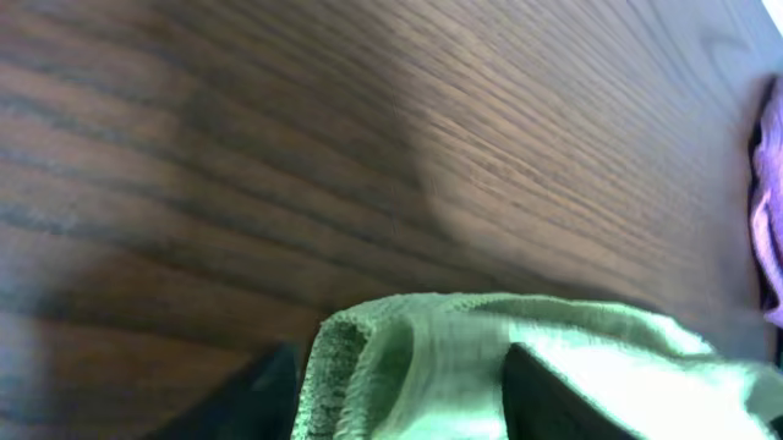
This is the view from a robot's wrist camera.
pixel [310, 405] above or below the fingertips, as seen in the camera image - Below.
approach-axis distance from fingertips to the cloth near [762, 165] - 24.6 centimeters.
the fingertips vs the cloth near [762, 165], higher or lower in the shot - Lower.
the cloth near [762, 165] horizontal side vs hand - Right.
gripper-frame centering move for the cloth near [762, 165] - Right: 30.8 centimeters; down: 3.1 centimeters.
